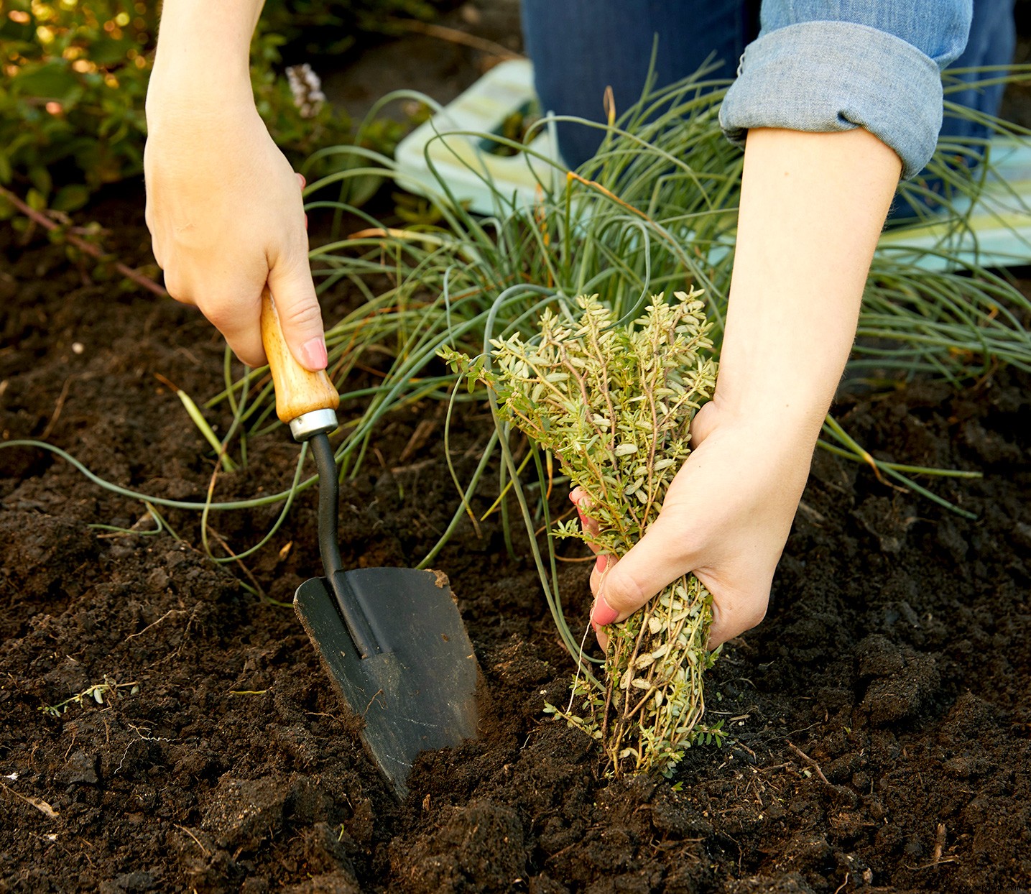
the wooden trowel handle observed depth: 0.68 m
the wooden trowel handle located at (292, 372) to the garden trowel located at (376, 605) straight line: 0.12 m
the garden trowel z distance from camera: 0.69 m
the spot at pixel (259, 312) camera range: 0.68 m
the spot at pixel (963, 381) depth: 0.89 m
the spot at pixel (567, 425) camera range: 0.63 m
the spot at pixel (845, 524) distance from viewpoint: 0.79 m
